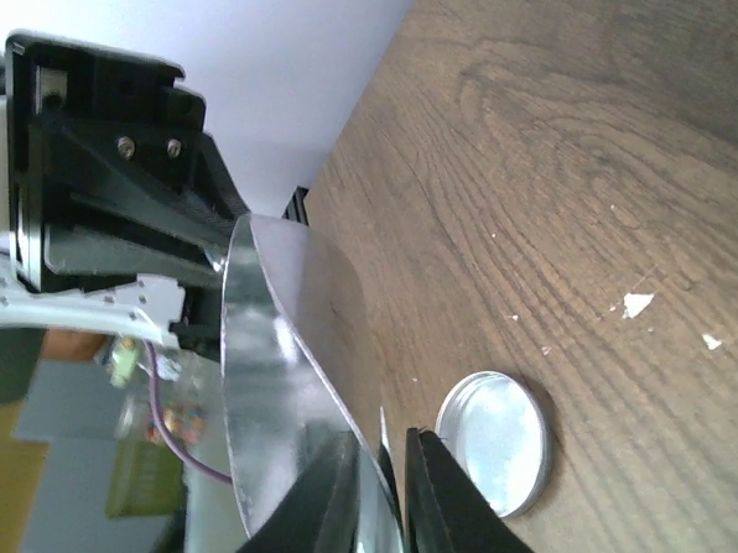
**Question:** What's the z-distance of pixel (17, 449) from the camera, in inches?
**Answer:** 117.3 in

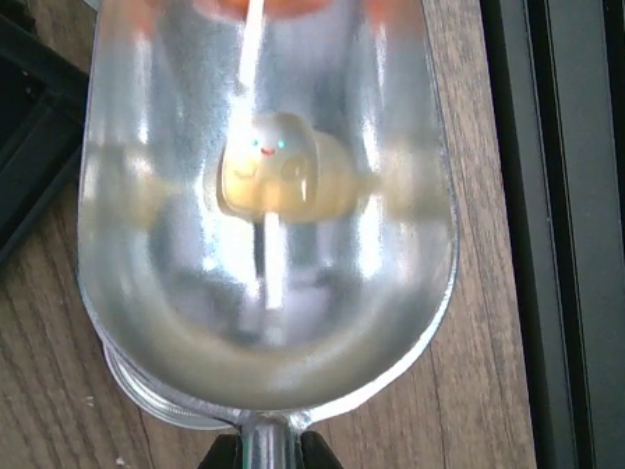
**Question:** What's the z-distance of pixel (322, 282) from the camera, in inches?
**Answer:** 3.7 in

